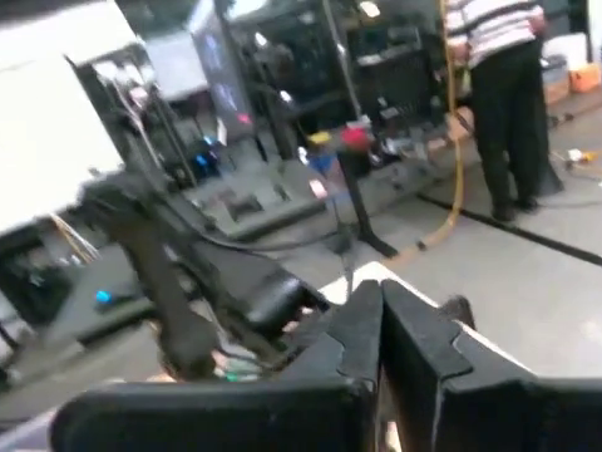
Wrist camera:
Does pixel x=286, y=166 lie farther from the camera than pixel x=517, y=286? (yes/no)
No.
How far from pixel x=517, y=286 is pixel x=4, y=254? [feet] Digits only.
10.9
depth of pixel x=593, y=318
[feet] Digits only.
5.2
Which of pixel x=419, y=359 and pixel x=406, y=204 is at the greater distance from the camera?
pixel x=406, y=204
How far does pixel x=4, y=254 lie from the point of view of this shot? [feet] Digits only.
10.0
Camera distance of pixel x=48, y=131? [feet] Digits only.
9.4
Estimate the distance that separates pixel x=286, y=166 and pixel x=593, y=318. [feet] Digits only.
4.6
